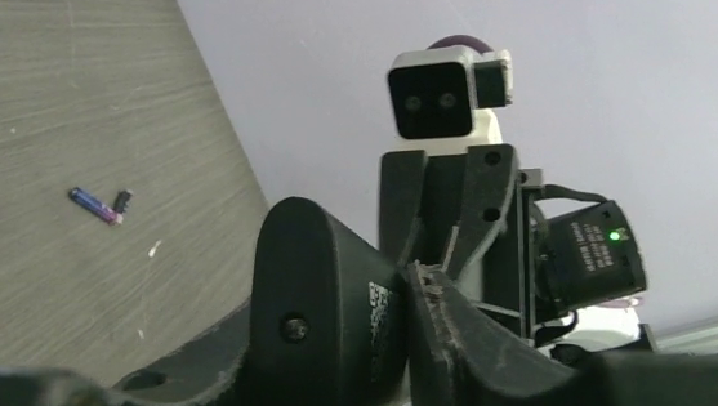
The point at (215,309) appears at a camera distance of 60.6 cm.
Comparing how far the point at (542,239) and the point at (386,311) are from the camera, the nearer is the point at (386,311).
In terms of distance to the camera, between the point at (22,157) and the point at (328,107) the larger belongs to the point at (328,107).
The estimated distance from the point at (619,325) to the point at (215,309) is 40.3 cm.
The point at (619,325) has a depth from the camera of 48.4 cm.
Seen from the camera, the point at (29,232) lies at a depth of 41.3 cm.
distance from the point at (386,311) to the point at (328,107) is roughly 70.8 cm
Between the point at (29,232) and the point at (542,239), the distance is 36.2 cm.
